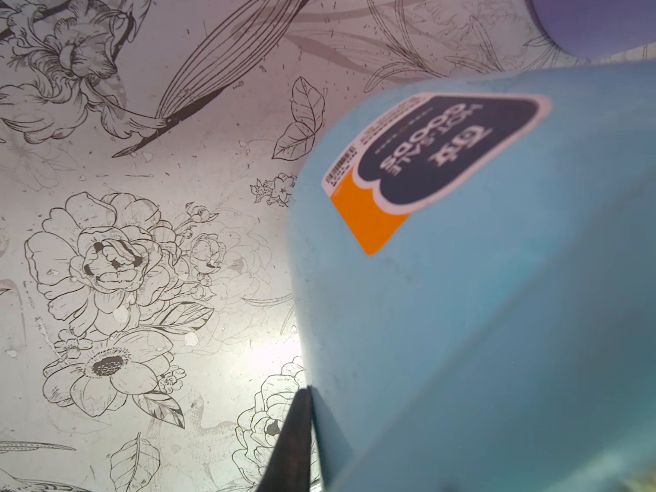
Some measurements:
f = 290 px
Estimate how far from the lens the spot at pixel 109,417 is. I need it in millimeters. Number only.
Answer:
248
Report the depth value at the spot at pixel 311,464. I need it in millimeters. Number only.
Answer:
66
Tell me the distance between the camera and the spot at pixel 23,479. I need it in millimeters. Number only.
Answer:
241
i need the depth for the spot at pixel 141,326
I need it in millimeters. Number only.
Answer:
243
